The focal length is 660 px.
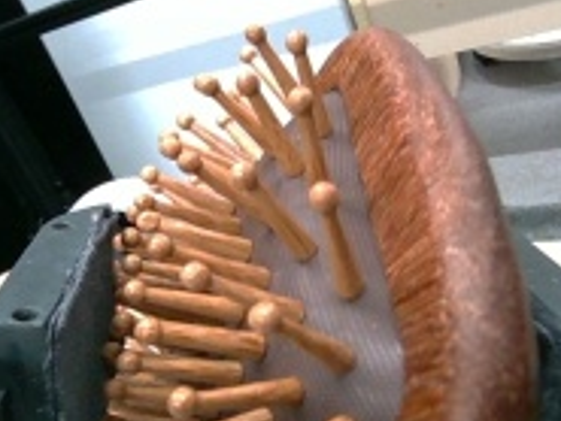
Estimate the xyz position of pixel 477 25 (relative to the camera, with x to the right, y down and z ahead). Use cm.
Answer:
(36.3, -34.5, 127.2)

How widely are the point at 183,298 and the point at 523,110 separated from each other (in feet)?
5.58

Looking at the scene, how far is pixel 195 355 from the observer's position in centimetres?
9.2

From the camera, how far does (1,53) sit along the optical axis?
1314 mm

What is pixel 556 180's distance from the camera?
4.627 ft

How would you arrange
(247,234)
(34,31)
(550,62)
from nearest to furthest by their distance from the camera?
1. (247,234)
2. (34,31)
3. (550,62)

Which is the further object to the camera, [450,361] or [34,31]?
[34,31]

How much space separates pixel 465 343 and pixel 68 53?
1637 mm

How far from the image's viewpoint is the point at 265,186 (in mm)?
106

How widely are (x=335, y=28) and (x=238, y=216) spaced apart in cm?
126.5

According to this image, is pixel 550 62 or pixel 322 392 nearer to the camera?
pixel 322 392

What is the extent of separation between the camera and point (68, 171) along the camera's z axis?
1.47 meters

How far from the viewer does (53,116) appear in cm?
138.7

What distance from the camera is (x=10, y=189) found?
1.51 meters

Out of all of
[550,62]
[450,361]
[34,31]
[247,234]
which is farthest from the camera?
[550,62]

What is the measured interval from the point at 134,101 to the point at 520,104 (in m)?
0.95

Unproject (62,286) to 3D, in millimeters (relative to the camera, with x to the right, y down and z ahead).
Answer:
(-29, 10, 85)

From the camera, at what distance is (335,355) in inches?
3.22

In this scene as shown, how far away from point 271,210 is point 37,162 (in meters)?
1.46

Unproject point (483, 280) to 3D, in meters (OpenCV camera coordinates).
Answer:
(0.021, 0.007, 0.070)

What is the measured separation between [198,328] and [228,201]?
0.03 meters

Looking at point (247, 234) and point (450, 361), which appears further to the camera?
point (247, 234)

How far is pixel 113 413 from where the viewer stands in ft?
0.30
